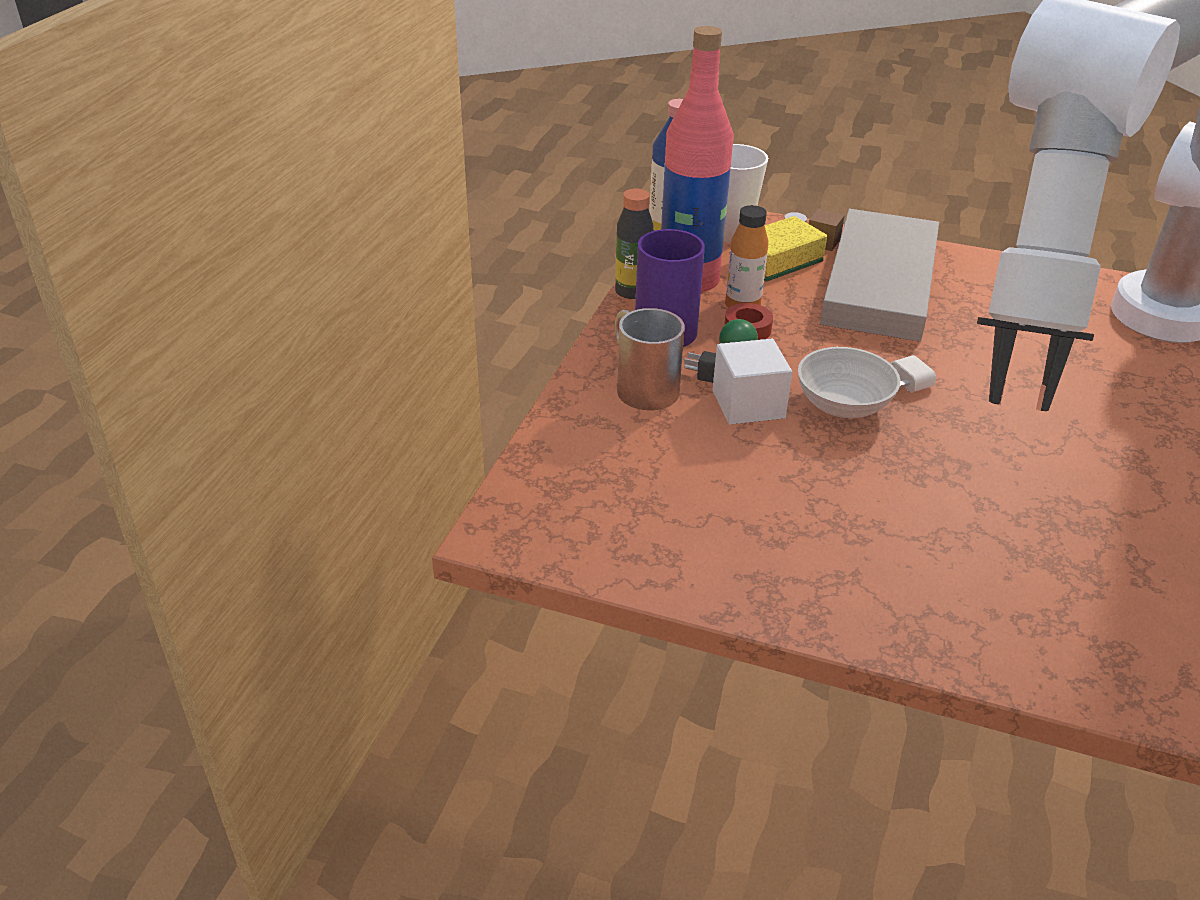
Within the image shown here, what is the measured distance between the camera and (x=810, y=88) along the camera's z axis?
13.371 ft

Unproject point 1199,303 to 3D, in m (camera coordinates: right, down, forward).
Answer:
(0.689, -0.168, 1.275)

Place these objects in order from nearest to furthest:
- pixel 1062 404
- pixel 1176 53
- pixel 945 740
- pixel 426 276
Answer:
1. pixel 1176 53
2. pixel 1062 404
3. pixel 426 276
4. pixel 945 740

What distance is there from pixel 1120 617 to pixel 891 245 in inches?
23.37

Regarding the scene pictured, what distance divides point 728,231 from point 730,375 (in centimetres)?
38.3

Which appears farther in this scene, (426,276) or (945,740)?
(945,740)

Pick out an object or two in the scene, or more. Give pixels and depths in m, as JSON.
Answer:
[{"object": "cube", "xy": [751, 381], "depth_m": 1.110}]

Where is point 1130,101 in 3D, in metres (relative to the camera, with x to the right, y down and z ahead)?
(0.399, -0.262, 0.835)

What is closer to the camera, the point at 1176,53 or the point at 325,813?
the point at 1176,53

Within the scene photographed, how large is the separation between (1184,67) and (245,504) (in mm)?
4110

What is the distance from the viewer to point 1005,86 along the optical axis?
4.124 meters

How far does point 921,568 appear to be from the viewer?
983 mm

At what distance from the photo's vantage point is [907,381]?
1.185 meters

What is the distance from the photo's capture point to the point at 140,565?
1.131 meters

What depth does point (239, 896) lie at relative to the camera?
1598 mm

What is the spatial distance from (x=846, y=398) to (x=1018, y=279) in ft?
1.002

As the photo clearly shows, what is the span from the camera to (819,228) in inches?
55.96

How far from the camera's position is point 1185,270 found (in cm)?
124.3
